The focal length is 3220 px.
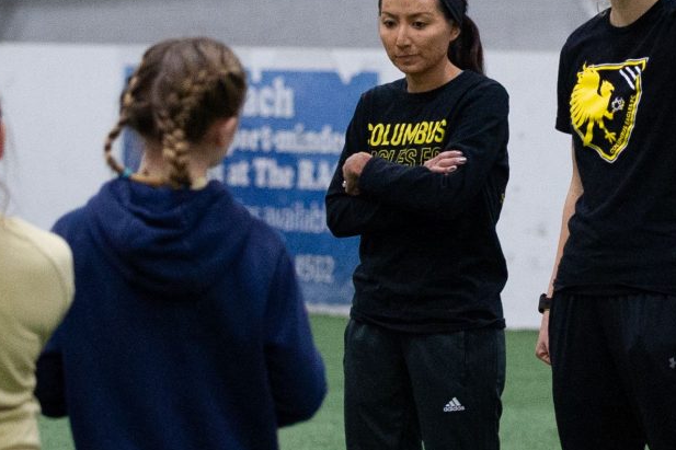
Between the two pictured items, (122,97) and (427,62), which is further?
(427,62)

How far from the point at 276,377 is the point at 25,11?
17.8 metres

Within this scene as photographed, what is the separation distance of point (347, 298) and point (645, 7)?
1139cm

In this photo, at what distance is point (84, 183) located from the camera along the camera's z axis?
18957 millimetres

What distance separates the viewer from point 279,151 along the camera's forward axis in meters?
17.7

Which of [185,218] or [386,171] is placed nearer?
[185,218]

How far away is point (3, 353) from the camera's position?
14.5 ft

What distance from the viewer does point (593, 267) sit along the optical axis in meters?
6.16

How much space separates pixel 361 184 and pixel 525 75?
397 inches

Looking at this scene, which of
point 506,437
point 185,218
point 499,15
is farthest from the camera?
point 499,15

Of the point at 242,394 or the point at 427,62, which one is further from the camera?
the point at 427,62

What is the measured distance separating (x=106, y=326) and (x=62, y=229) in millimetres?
193

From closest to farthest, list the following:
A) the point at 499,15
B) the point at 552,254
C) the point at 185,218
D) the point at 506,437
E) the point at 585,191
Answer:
the point at 185,218, the point at 585,191, the point at 506,437, the point at 552,254, the point at 499,15

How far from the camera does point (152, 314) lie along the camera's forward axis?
4.75m

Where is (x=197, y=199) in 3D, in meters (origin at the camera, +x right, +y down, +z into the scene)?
(-0.21, -0.04, 4.74)

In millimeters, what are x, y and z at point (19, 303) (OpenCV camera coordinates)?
(-438, 108, 4438)

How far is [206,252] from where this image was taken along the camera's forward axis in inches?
185

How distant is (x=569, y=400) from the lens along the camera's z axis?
20.6ft

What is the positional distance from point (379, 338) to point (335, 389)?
7.27 meters

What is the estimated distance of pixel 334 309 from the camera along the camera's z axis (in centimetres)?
1764

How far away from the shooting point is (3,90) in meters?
19.4

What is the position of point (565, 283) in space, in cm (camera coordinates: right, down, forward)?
(44, 11, 626)

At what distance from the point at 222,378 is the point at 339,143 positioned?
12544 millimetres
